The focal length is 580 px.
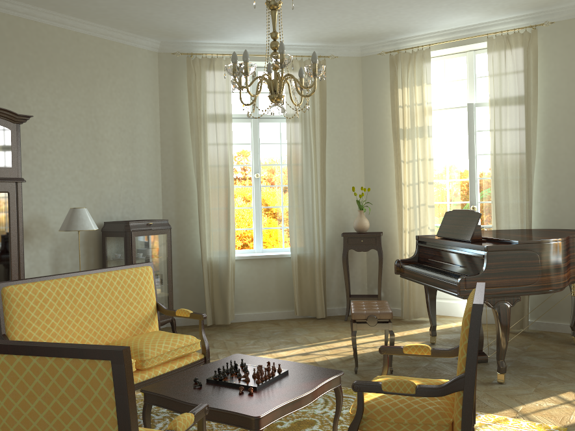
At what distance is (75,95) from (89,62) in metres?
0.44

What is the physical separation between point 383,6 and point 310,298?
3718mm

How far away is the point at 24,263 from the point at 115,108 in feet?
7.38

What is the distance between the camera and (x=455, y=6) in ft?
20.0

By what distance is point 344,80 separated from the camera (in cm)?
773

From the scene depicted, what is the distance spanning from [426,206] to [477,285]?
13.8ft

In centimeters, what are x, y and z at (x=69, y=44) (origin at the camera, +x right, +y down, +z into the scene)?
(-237, -186, 628)

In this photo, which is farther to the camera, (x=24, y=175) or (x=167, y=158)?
(x=167, y=158)

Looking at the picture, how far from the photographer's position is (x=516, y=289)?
15.5ft

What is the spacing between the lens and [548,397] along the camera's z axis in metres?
4.42

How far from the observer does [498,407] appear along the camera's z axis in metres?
4.25

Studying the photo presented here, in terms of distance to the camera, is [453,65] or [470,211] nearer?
[470,211]

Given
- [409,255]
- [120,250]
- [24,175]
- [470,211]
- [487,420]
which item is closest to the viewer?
[487,420]

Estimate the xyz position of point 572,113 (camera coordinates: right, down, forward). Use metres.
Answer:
(3.15, -1.12, 6.29)

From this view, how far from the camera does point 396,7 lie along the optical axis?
20.0 feet

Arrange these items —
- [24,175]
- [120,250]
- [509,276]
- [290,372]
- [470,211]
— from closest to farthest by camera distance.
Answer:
[290,372], [509,276], [470,211], [24,175], [120,250]

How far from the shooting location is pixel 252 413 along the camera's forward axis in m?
2.95

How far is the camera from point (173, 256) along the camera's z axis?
7397 mm

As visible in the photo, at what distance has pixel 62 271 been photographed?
20.4ft

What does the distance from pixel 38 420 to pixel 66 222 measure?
3904mm

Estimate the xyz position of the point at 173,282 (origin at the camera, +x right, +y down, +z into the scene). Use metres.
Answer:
(-1.46, 0.85, 7.40)

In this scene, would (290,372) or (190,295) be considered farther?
(190,295)

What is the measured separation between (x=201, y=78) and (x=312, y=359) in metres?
3.78
